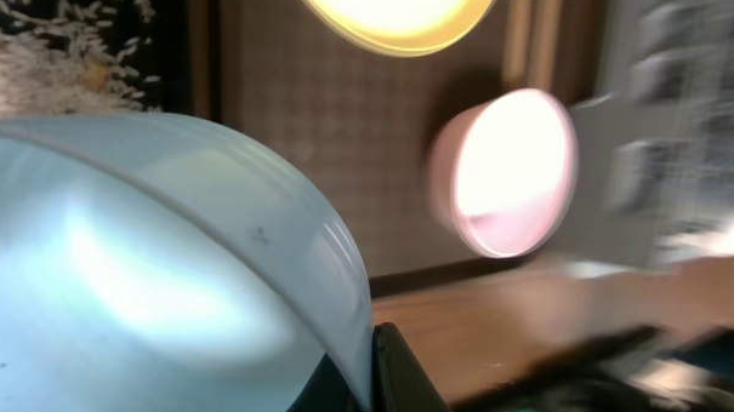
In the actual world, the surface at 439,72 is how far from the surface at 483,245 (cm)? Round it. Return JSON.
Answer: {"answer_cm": 13}
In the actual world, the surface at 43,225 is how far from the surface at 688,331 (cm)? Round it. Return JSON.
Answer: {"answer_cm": 81}
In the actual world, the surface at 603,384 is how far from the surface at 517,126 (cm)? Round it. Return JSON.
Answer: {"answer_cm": 32}
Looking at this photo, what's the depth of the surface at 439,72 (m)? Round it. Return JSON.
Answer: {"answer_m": 0.28}
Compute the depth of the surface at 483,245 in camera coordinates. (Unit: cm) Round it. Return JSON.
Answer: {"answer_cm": 27}
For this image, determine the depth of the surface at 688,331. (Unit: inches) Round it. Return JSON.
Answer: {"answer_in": 24}
